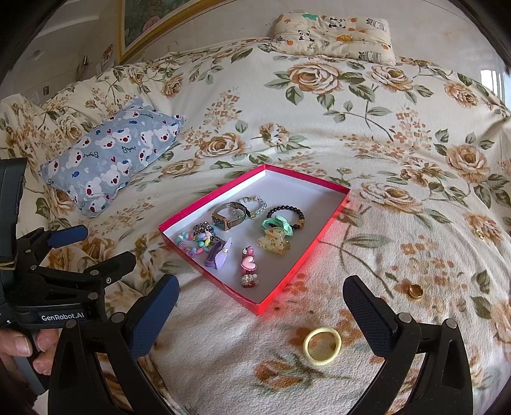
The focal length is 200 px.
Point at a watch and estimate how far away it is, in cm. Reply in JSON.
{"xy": [220, 221], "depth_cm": 30.6}
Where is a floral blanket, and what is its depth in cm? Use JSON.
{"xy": [415, 136], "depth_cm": 41.7}
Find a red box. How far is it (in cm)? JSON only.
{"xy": [323, 198], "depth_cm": 36.8}
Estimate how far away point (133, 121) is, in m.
0.560
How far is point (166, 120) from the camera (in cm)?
68.3
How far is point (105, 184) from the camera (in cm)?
47.8
